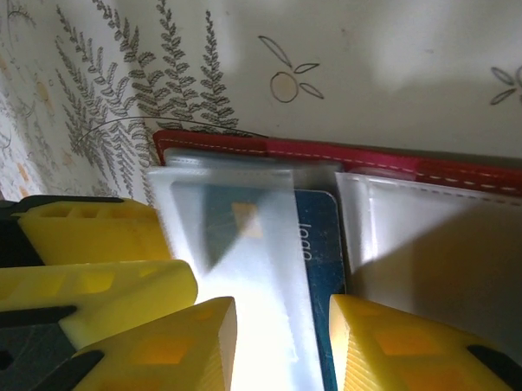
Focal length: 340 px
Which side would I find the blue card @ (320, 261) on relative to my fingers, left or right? To reach the blue card @ (320, 261), the hand has to go right.
